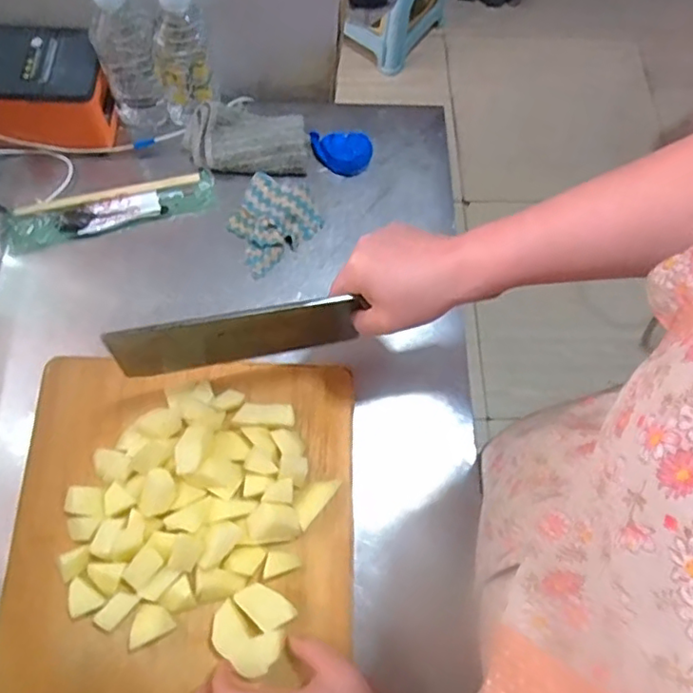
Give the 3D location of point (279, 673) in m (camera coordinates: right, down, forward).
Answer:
(-0.055, 0.266, 0.480)

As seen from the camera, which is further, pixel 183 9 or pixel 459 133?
pixel 459 133

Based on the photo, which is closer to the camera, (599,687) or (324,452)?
(599,687)

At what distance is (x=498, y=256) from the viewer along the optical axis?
409 millimetres

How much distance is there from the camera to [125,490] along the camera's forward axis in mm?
510

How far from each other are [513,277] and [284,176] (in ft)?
1.138

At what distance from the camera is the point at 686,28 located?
181.8 cm

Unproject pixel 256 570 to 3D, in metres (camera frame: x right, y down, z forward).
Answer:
(-0.077, 0.191, 0.502)

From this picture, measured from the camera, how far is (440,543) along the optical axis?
1.843 ft

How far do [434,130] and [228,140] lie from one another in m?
0.244

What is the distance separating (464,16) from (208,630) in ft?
5.863

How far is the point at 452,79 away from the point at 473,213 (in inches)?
17.30

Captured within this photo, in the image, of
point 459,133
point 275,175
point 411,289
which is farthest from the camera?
point 459,133

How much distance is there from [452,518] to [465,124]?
143.9 centimetres

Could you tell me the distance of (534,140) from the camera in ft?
5.717

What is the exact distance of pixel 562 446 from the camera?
39.0 centimetres

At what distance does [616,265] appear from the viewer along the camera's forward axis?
40.3 cm

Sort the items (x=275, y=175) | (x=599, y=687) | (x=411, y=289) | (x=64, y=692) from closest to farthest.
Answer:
(x=599, y=687) < (x=411, y=289) < (x=64, y=692) < (x=275, y=175)

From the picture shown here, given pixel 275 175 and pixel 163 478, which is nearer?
pixel 163 478

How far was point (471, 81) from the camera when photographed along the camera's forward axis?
175.0 centimetres

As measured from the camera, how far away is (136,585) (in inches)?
19.32

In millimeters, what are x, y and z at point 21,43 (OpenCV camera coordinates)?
(-337, -314, 611)

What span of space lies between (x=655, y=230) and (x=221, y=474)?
0.374 metres
